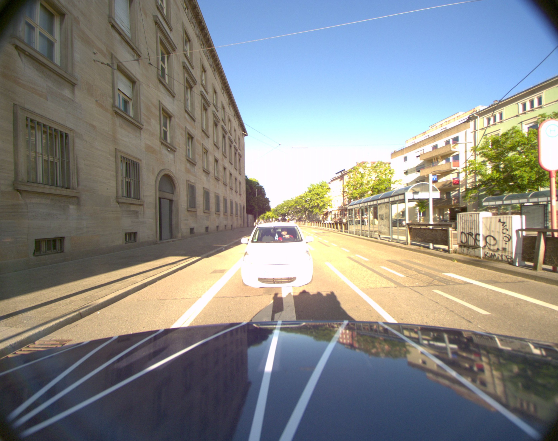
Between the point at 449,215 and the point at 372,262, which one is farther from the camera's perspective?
the point at 449,215

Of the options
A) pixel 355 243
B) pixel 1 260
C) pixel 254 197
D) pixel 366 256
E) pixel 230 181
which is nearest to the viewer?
pixel 1 260

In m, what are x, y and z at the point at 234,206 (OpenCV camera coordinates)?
(-7.25, -2.59, 31.54)

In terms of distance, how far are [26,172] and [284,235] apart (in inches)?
318

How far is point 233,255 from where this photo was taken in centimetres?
952

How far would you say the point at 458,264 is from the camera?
20.4 feet

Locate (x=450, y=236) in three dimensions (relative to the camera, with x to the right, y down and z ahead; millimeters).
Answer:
(5961, 475, 6857)

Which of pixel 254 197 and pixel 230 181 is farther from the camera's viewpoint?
pixel 254 197

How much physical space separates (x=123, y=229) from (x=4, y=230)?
396 centimetres

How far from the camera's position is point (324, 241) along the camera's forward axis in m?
13.9

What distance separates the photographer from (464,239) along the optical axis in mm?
6549

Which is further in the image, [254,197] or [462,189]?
[254,197]

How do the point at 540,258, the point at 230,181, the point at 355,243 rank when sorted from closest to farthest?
the point at 540,258, the point at 355,243, the point at 230,181

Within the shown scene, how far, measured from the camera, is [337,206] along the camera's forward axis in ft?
219

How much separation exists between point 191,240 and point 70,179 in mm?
8992

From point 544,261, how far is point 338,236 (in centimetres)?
1284

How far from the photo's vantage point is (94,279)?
5.48 meters

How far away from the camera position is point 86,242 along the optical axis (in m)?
7.49

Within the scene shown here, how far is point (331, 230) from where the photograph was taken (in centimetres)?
2508

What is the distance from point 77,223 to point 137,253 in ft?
8.77

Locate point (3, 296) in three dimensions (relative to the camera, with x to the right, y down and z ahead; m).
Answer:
(-5.95, 1.59, 4.21)

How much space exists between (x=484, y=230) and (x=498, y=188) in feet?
89.9

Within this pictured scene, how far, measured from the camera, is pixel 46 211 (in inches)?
246
